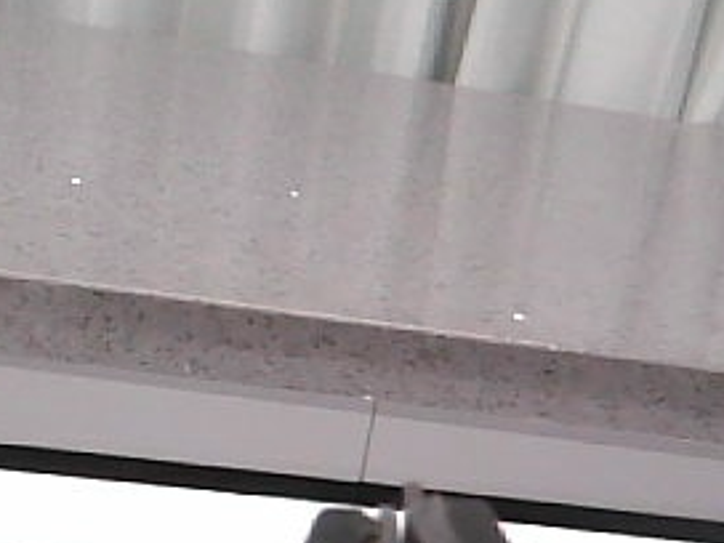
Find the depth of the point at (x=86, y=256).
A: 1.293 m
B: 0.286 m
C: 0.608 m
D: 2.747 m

C

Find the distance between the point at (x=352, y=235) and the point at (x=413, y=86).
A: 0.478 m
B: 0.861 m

A

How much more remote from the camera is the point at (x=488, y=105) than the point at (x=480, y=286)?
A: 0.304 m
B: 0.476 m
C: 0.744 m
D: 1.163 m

B

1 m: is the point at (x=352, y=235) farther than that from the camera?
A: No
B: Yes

A

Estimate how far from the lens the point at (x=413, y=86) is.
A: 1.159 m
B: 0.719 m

A

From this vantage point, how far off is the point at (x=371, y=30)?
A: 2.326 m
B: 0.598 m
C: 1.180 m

C

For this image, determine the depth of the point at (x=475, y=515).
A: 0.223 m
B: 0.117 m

B

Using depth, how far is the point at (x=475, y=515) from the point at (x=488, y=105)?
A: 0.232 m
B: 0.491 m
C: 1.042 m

C

